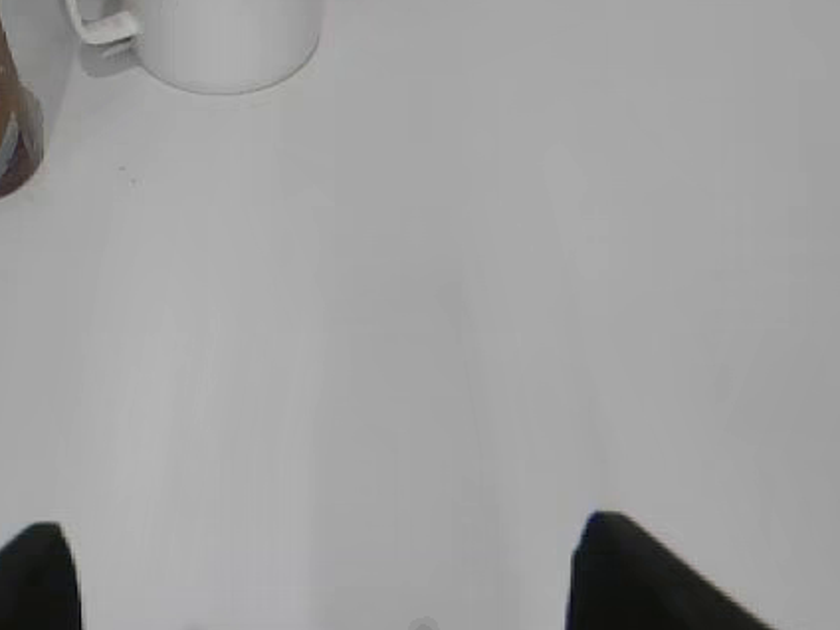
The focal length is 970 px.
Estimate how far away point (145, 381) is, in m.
0.33
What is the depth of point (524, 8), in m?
0.45
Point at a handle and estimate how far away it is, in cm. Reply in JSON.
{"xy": [117, 30], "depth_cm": 40.7}
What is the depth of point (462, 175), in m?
0.39
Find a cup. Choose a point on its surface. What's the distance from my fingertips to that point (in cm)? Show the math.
Where the fingertips would meet: pixel (329, 595), depth ≈ 12.1 cm
Cup: pixel (218, 22), depth ≈ 39.5 cm
Forward = object depth − fingertip depth = 39.5 − 12.1 = 27.4 cm
Right of the fingertips ≈ -4.8 cm
Down from the fingertips ≈ -17.5 cm
Straight-line distance = √(forward² + right² + down²) = √(27.4² + (-4.8)² + (-17.5)²) = 32.9 cm
